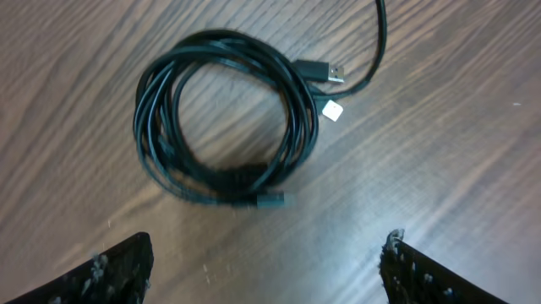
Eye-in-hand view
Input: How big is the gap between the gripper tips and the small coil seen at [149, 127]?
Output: approx 152 mm
